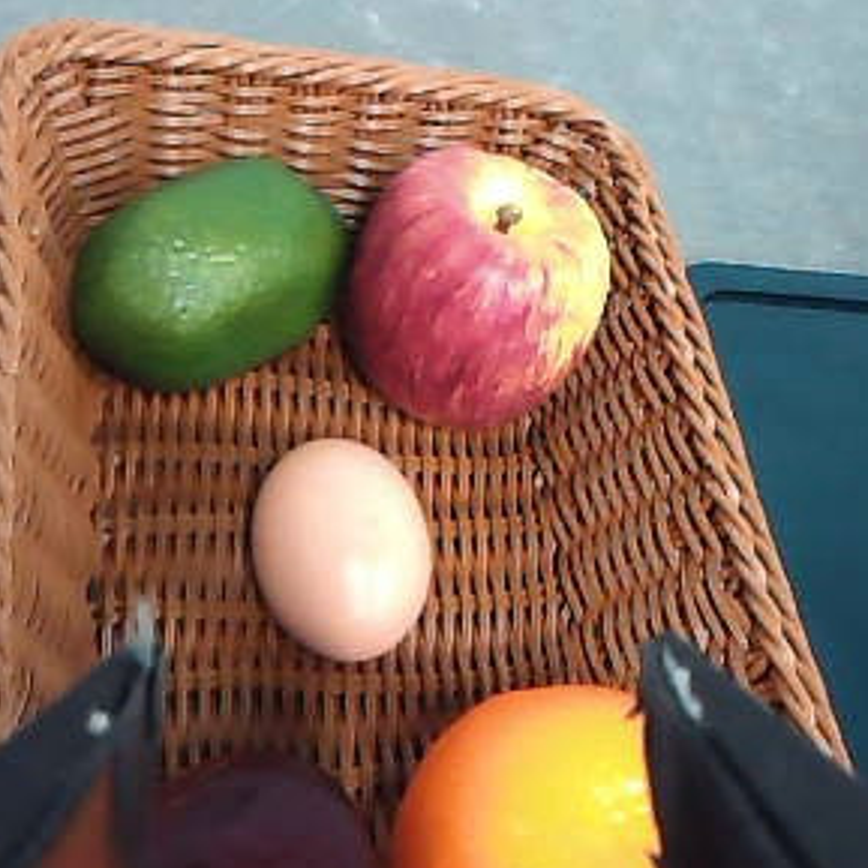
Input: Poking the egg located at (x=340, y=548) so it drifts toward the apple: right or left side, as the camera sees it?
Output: Left
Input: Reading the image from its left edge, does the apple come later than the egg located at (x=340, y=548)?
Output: Yes
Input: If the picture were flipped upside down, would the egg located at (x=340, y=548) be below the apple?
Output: No
